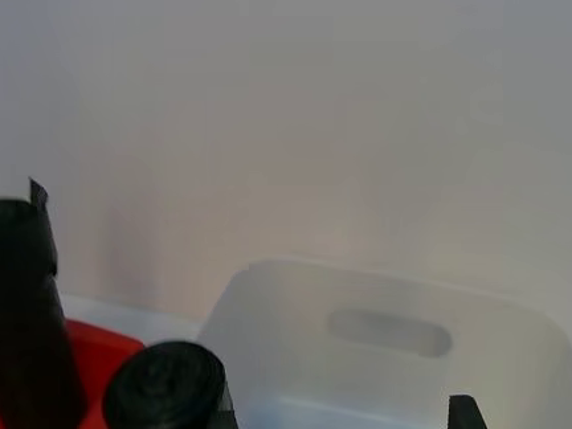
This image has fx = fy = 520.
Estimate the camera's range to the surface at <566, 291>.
I'd estimate 13.2 inches.
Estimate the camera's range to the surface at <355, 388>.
I'd estimate 13.7 inches.
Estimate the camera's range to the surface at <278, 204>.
I'd estimate 14.0 inches.
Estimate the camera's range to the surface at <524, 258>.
I'd estimate 13.0 inches.
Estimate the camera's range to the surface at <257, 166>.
I'd estimate 13.6 inches.
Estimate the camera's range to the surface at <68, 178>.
I'd estimate 15.3 inches.
